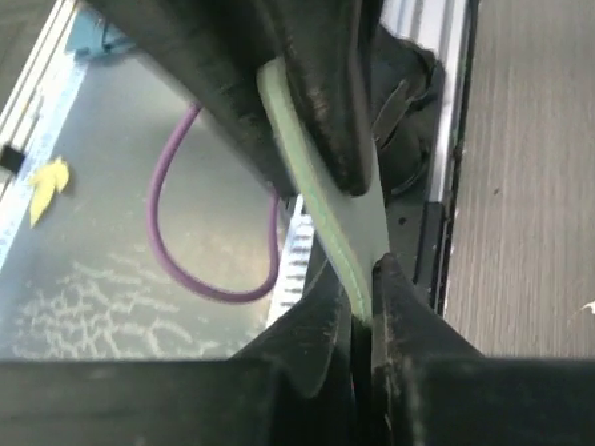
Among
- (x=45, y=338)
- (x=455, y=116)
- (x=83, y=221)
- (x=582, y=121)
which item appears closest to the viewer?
(x=582, y=121)

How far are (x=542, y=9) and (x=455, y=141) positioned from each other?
13.6 centimetres

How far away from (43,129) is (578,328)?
0.619m

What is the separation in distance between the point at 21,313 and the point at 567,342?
497mm

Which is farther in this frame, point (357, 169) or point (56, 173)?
point (56, 173)

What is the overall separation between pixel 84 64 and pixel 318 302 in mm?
704

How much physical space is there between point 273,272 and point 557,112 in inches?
9.93

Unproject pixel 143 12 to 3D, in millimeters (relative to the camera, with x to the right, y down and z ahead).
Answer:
(-20, -28, 79)

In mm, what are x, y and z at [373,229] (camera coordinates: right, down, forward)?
(17, 1, 126)

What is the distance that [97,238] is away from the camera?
586mm

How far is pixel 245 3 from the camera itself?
8.6 cm

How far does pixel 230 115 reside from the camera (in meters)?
0.097

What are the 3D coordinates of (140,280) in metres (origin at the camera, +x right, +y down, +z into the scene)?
(-0.137, 0.050, 0.537)

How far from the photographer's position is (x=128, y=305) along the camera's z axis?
532mm

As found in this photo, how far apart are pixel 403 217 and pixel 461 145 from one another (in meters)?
0.076

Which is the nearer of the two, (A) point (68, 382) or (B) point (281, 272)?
(A) point (68, 382)

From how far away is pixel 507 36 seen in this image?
1.493 ft

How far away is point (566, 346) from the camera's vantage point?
34.6 centimetres

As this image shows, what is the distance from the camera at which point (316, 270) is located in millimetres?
451

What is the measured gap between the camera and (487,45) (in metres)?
0.461

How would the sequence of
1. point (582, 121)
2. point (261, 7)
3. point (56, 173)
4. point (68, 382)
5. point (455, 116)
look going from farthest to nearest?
point (56, 173)
point (455, 116)
point (582, 121)
point (261, 7)
point (68, 382)

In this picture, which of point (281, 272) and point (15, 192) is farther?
point (15, 192)

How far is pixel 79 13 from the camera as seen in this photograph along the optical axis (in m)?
0.739
